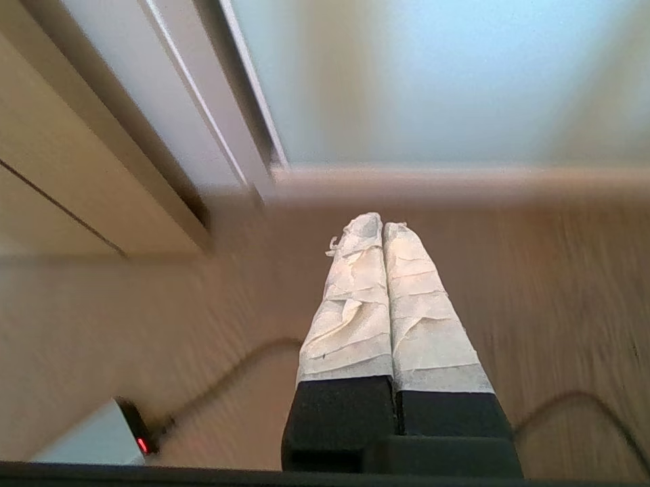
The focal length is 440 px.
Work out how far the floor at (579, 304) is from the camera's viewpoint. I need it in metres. 0.727 m.
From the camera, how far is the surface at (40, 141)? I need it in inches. 20.5 in.
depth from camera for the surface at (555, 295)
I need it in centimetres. 73.7 cm.
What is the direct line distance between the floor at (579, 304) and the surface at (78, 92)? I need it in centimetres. 78.0 cm.
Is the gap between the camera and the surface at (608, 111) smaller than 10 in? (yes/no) No.
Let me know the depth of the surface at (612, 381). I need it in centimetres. 66.9 cm.
